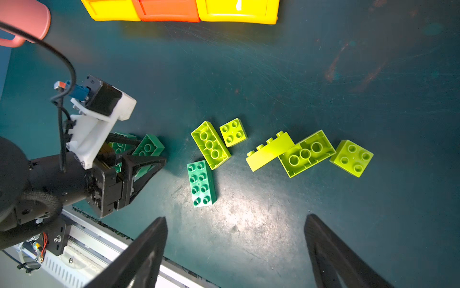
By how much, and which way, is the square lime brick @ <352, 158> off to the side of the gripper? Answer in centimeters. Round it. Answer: right by 15 centimetres
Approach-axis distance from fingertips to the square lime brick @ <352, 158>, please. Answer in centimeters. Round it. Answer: approximately 11 centimetres
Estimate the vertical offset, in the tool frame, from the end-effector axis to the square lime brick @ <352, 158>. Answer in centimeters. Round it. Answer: down by 2 centimetres
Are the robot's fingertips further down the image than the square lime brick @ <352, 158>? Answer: yes
